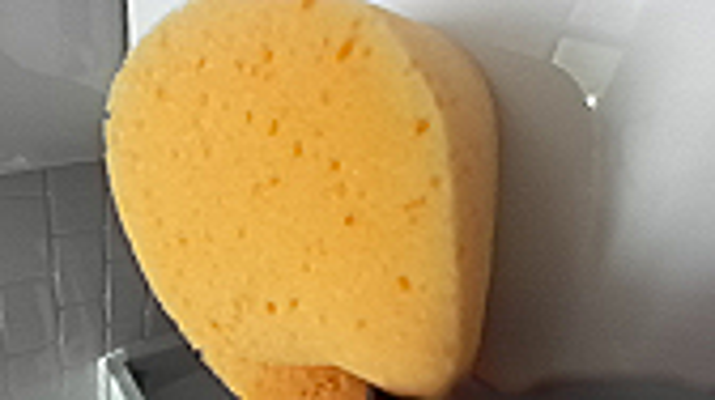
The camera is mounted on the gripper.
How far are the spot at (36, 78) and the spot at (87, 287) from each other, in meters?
0.486 m.

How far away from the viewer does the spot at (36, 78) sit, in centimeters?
37.7 cm.

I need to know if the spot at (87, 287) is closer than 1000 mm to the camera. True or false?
True.

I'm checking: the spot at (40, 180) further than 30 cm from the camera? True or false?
True.

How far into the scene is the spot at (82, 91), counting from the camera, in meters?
0.411 m.

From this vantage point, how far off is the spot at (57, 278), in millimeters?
673 mm.

